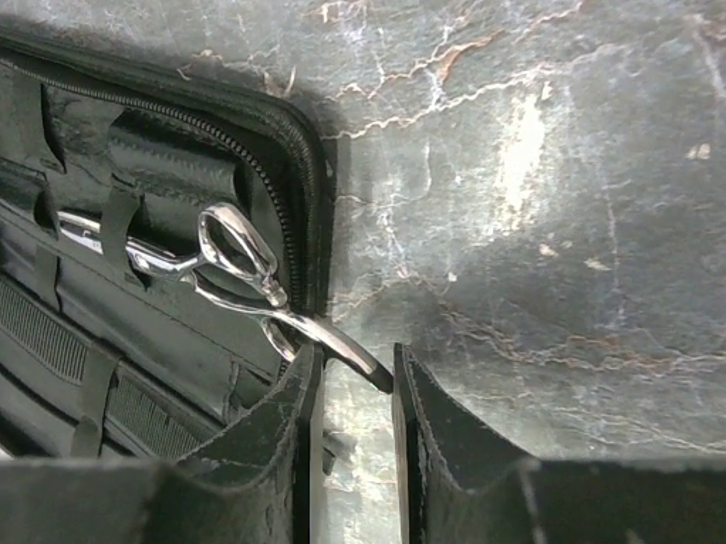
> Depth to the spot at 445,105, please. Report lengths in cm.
12.4
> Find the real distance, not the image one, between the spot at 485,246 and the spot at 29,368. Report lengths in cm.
24.9
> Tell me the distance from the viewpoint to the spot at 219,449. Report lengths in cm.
8.1
